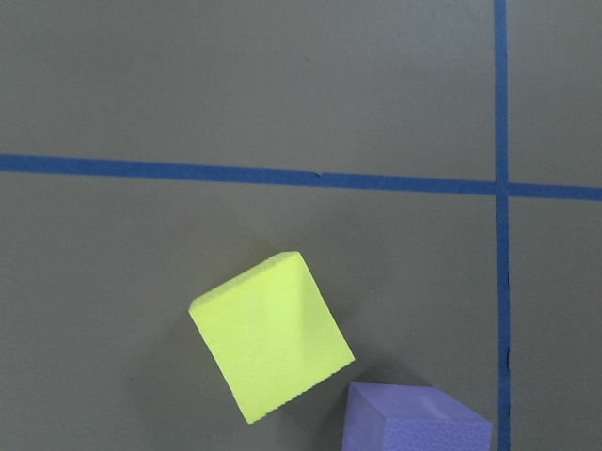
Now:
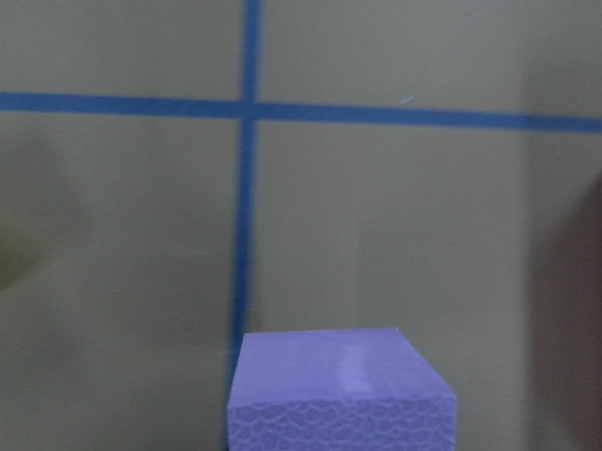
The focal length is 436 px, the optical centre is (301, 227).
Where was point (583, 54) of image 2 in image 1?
out of view
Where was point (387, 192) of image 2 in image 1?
out of view
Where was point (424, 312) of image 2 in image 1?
out of view
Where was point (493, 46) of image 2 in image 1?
out of view
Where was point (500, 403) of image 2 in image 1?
out of view
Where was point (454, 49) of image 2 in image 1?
out of view
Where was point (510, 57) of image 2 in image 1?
out of view
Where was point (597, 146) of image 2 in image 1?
out of view
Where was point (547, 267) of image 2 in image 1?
out of view
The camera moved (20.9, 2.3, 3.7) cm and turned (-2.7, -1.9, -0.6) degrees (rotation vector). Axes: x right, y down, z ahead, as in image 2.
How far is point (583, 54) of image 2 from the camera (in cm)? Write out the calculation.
Same point in image 1: out of view, so can't triangulate
Depth by eye ≈ 30.0 cm
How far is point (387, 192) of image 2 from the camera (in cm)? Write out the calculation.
Same point in image 1: out of view, so can't triangulate
Depth by eye ≈ 28.0 cm
